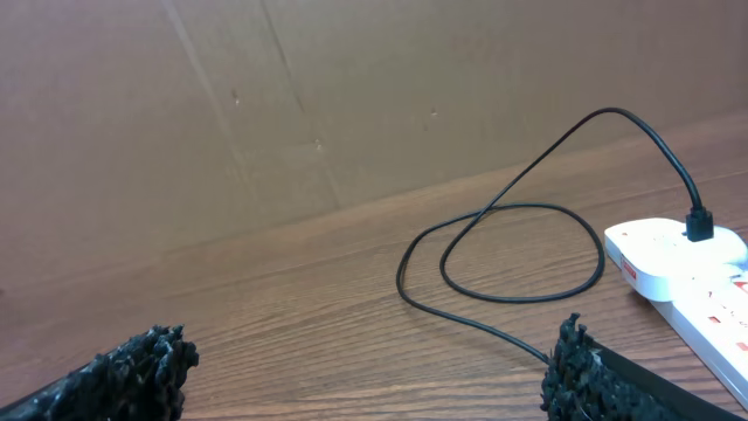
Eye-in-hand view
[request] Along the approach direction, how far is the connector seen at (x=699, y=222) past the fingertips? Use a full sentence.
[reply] The fingertips would come level with the connector seen at (x=699, y=222) after a forward move of 160 millimeters.
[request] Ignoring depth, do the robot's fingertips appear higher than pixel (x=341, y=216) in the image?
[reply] No.
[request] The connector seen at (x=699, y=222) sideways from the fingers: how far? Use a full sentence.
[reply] Lining my fingers up with the connector seen at (x=699, y=222) takes a sideways move of 225 millimeters right.
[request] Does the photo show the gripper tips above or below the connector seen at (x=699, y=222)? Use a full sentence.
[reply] The gripper tips appear below the connector seen at (x=699, y=222) in the photo.
